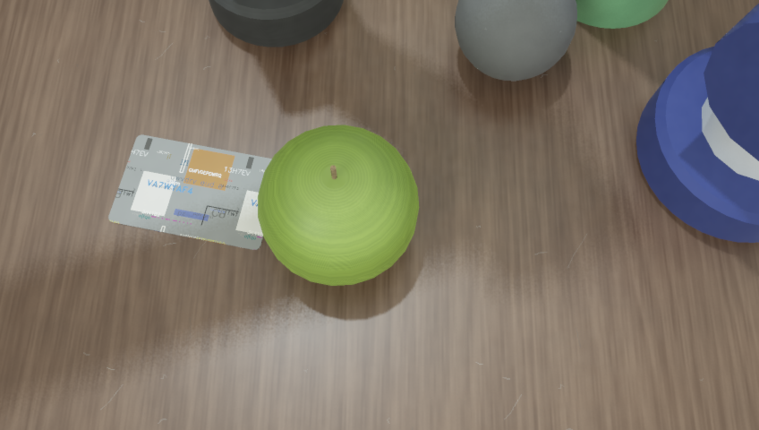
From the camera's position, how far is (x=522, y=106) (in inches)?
15.38

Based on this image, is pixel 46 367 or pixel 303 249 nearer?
pixel 303 249

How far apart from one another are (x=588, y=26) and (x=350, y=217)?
0.217 metres

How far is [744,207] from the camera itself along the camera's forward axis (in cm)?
33.3

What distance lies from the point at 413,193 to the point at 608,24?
18.6cm

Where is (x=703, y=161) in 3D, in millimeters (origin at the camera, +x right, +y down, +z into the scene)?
(166, -27, 341)

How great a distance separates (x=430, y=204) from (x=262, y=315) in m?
0.109

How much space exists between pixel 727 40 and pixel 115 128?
316mm

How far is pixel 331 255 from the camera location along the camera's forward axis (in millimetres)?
298

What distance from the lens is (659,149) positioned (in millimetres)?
350

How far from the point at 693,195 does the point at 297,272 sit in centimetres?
20.4

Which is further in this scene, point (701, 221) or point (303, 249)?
point (701, 221)

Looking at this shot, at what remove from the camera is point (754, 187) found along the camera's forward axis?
0.337 meters

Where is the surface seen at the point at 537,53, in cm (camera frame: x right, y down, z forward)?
(8.3, -8.5, 34.9)

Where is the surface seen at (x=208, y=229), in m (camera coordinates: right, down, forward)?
(-0.093, 0.008, 0.363)

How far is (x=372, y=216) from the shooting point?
296 millimetres

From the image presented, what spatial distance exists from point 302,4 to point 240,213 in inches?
4.82

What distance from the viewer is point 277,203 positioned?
0.301m

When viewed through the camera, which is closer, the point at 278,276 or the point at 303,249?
the point at 303,249

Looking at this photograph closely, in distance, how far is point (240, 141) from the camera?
382 mm

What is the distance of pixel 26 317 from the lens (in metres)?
0.348
